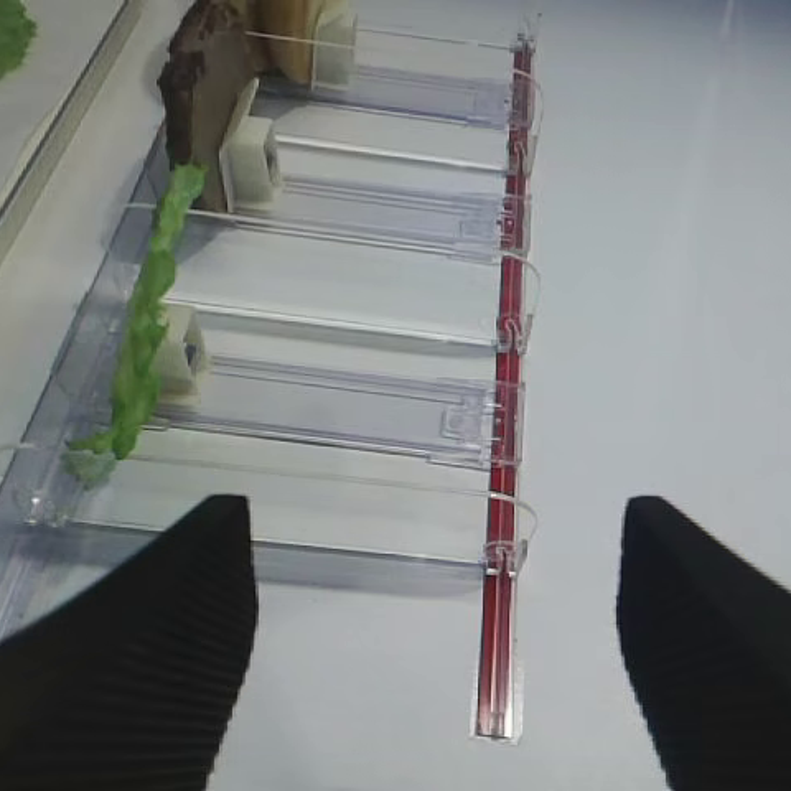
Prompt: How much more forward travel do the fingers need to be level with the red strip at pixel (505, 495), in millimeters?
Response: The red strip at pixel (505, 495) is 169 millimeters ahead.

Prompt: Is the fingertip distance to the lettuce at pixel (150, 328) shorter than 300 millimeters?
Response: yes

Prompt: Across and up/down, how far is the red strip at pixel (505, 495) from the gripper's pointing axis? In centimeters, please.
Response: To line the gripper up with the red strip at pixel (505, 495) in its own frame, it should move 2.6 centimeters right and 9.3 centimeters down.

